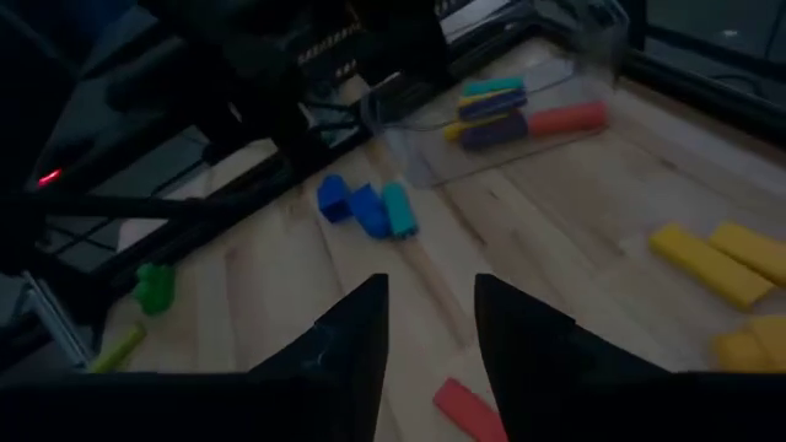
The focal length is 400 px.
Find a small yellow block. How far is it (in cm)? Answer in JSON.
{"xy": [730, 278], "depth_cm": 27.5}
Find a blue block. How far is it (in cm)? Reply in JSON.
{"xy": [334, 189], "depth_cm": 47.7}
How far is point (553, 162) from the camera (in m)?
0.41
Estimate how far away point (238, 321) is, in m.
0.45
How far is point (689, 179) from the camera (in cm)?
34.5
